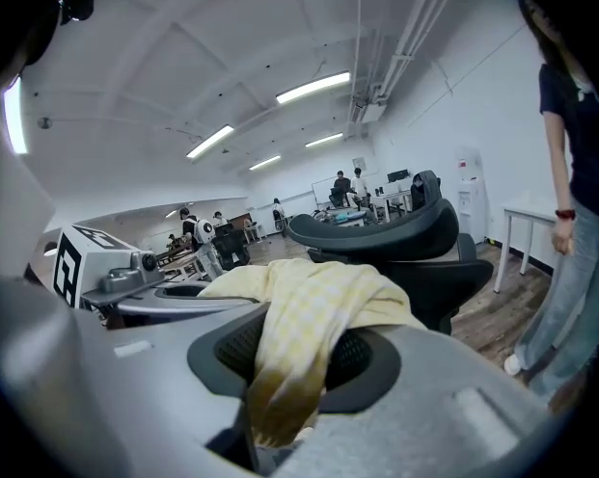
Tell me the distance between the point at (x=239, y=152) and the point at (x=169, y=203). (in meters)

Approx. 2.718 meters.

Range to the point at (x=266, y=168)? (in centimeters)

Approx. 494.7 centimeters.

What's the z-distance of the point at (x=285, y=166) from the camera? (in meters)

Approx. 4.885 meters.

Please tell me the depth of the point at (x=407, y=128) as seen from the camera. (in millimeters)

Approx. 2192 millimeters.

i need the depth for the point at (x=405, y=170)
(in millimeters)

Approx. 2812 millimeters.

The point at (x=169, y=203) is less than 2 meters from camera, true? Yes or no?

No.

